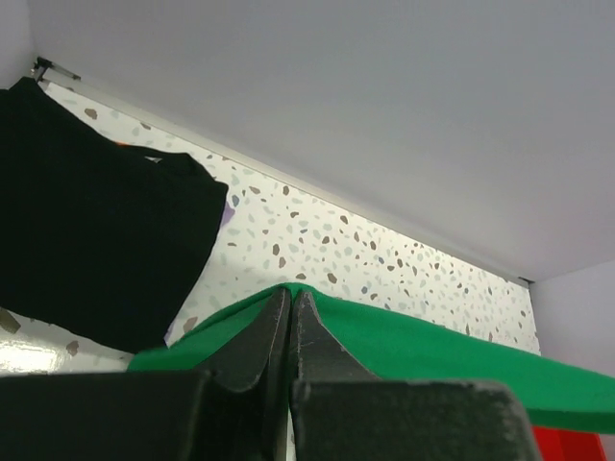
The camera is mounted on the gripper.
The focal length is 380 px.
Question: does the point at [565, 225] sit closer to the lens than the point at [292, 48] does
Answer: No.

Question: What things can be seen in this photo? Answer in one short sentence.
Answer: A folded black cloth, a green cloth, something red at the lower right corner, a speckled surface, a plain pale wall or panel and the dark gripper are in view.

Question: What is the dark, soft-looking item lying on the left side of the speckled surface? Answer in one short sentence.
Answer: It is a piece of black fabric that looks folded.

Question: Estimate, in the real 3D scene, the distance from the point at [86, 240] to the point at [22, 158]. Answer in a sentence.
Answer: The distance of the point at [86, 240] from the point at [22, 158] is about 9.3 centimeters.

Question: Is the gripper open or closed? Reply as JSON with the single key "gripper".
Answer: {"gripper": "closed"}

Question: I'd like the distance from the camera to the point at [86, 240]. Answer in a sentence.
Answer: From the viewpoint of this photo, the point at [86, 240] is 38.2 centimeters away.

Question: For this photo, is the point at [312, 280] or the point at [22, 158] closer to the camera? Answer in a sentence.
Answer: Of the point at [312, 280] and the point at [22, 158], the camera is closer to the point at [22, 158].

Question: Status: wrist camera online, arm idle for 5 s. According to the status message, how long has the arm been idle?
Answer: 5 s

